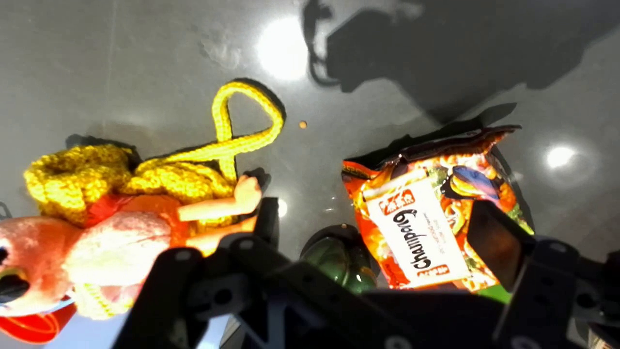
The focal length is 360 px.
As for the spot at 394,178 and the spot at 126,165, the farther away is the spot at 126,165.
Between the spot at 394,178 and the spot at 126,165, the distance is 24.7cm.
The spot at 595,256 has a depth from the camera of 34.6cm.
